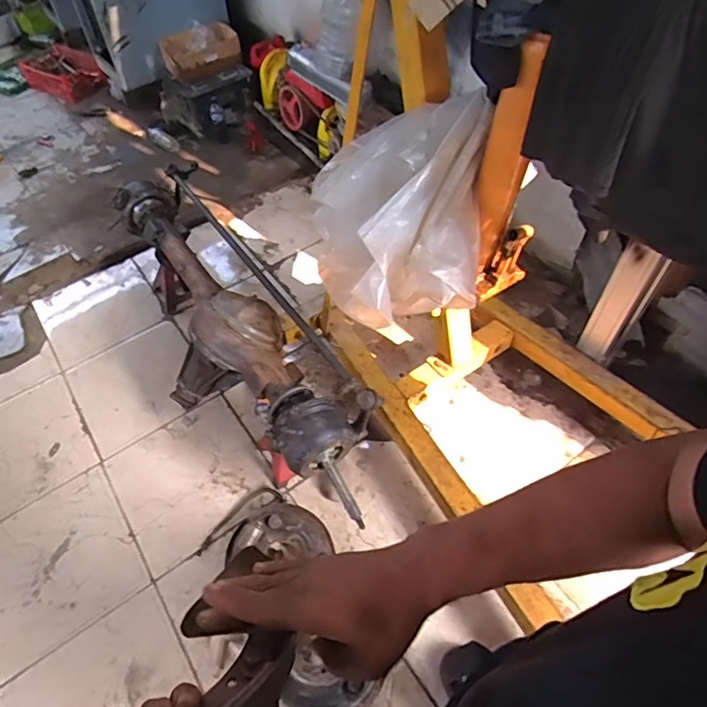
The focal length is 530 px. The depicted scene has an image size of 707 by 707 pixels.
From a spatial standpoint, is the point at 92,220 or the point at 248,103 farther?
the point at 248,103

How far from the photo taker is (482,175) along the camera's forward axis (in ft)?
3.414

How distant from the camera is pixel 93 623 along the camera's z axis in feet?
4.311

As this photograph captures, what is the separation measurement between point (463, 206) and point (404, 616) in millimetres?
850

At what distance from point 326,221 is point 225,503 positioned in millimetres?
877

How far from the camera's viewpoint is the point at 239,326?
54.02 inches

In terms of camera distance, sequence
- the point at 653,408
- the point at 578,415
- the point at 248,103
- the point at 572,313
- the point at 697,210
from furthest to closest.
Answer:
the point at 248,103, the point at 572,313, the point at 578,415, the point at 653,408, the point at 697,210

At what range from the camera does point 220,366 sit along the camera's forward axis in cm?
138.9

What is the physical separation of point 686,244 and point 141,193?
1617mm

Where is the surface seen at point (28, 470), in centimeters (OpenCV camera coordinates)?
(-99.0, 35.4, 159.4)

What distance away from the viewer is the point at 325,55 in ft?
6.270

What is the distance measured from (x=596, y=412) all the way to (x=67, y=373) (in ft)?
5.597

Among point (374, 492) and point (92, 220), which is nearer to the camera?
point (374, 492)

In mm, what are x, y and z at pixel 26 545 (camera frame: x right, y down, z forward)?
(-909, 530, 1466)

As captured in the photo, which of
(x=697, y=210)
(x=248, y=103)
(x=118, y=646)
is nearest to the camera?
(x=697, y=210)

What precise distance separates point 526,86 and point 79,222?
1.990m

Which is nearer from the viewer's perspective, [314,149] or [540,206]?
[540,206]

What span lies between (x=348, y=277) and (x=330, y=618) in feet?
3.055

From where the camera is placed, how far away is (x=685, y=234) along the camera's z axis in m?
0.826

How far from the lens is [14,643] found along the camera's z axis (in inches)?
51.85

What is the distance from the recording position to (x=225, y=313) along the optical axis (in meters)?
1.377

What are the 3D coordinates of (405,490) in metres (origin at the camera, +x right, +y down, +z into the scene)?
(0.143, 0.383, 1.539)

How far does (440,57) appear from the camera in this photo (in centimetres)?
98.9
